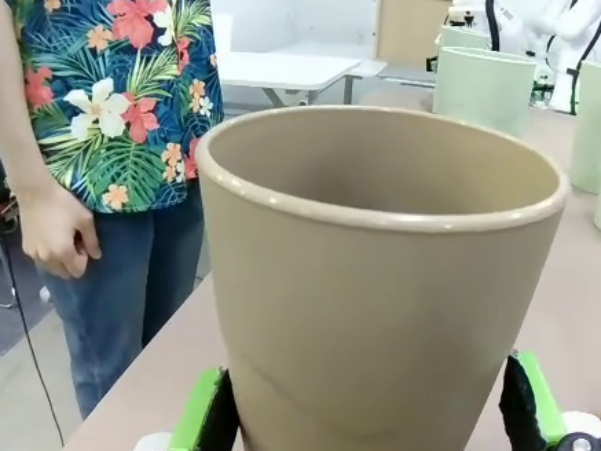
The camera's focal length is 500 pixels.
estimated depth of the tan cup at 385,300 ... 3 inches
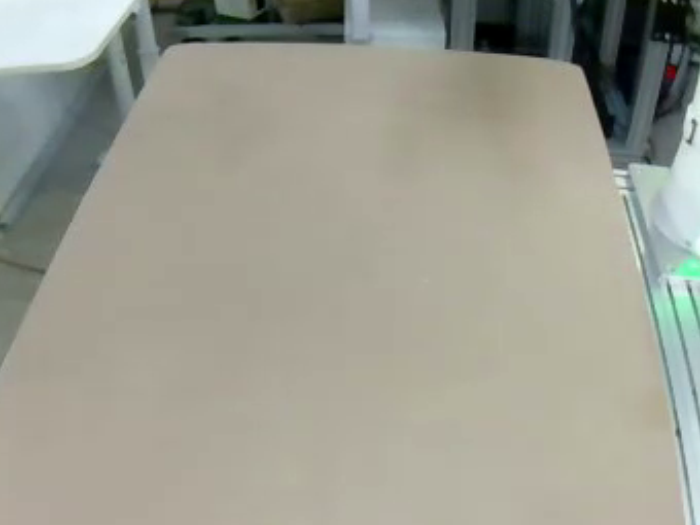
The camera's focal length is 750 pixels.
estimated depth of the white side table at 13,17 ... 49 inches
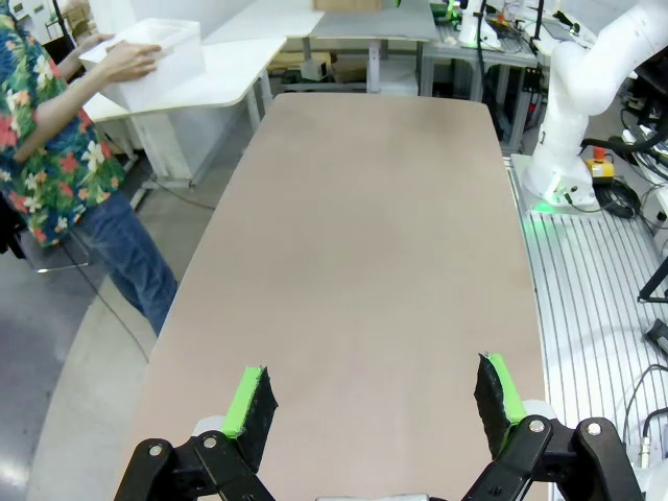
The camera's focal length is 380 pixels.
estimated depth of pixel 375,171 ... 31 inches
